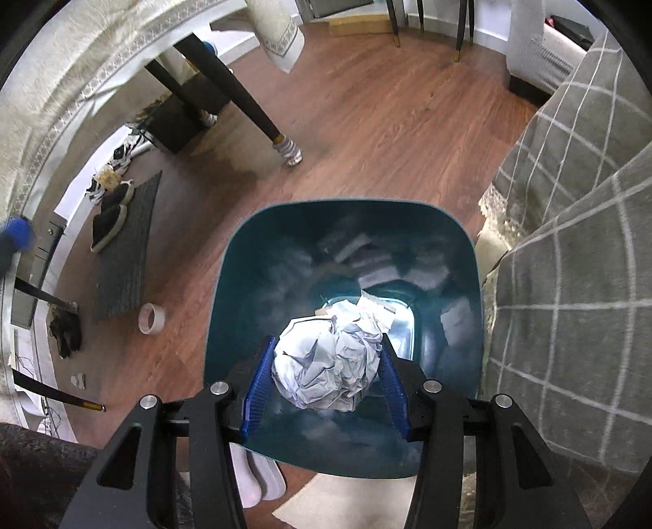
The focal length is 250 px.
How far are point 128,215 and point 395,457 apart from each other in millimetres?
1150

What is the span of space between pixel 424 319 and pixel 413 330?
0.154 feet

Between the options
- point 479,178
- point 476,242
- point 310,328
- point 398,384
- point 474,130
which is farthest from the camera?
point 474,130

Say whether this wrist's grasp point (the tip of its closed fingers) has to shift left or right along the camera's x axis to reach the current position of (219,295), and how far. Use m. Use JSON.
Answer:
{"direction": "left", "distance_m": 0.099}

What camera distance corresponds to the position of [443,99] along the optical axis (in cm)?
60.3

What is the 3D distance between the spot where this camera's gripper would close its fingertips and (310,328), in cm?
2.5

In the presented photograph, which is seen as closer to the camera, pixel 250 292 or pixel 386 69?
pixel 250 292

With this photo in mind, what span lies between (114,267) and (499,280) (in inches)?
42.82

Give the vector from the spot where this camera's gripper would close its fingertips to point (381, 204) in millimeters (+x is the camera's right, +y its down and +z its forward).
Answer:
(48, -97, 79)

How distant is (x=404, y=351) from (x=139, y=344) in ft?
2.365

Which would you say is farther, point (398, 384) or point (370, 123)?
point (370, 123)

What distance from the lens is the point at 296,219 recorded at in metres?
0.245

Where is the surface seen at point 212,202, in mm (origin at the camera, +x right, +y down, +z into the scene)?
(-328, -210, 654)

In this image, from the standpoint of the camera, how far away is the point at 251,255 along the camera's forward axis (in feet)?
0.842

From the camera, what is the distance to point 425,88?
634 millimetres

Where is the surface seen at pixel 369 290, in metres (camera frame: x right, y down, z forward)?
(0.079, 0.028, 0.443)

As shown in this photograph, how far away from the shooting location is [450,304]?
0.241m

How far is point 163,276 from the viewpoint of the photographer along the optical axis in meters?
0.621

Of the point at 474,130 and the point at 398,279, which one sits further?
the point at 474,130

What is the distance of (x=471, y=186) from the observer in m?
0.494

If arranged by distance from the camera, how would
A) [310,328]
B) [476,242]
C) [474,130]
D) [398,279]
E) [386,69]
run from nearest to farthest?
1. [310,328]
2. [398,279]
3. [476,242]
4. [474,130]
5. [386,69]

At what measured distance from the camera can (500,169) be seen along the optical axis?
0.714ft

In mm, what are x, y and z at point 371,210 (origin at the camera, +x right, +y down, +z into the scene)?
(42, -58, 221)

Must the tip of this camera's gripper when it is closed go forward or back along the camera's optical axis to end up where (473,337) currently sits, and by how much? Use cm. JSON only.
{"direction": "forward", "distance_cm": 3.7}

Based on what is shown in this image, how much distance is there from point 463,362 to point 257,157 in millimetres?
723

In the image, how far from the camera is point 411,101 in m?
0.622

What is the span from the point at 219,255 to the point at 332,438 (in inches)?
20.18
